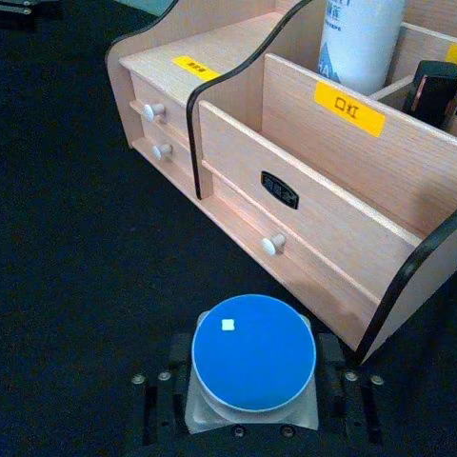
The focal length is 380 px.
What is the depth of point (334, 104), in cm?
22.3
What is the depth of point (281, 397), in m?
0.14
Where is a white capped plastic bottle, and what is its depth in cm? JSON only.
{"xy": [360, 38], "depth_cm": 21.0}
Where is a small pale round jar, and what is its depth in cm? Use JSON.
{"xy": [254, 354], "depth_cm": 14.6}
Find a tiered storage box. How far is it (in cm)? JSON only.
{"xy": [334, 206], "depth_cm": 18.2}
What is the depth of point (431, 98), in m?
0.20
